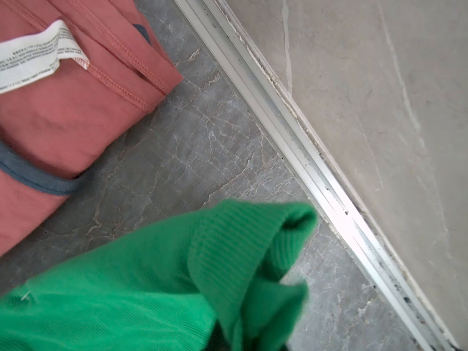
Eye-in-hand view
the red garment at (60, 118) distance along gripper axis: 94 mm.
the white care label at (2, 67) fingertip range: 221 mm.
up/down move to align with the red garment (tool frame): 62 mm up.
the red garment lateral offset from jaws: 140 mm to the left.
